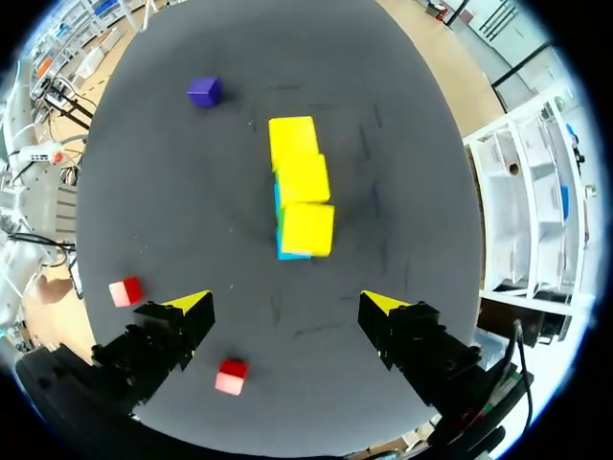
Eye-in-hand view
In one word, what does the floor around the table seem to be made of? Wood
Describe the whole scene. A fisheye camera looks down on a dark gray table where yellow blocks are grouped near the middle, with blue and green showing beside them, a purple block farther back and two red blocks toward the lower left. Two black gripper fingers with yellow tips come in from the bottom. Around the table are a light tan floor, white shelving on the right and white equipment with cables on the left.
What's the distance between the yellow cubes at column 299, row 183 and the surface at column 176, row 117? approx. 217 millimetres
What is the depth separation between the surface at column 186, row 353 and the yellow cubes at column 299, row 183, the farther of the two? approx. 61 millimetres
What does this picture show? It shows a dark tabletop with several colored blocks on it, seen from above with a black gripper's fingers reaching in from the bottom.
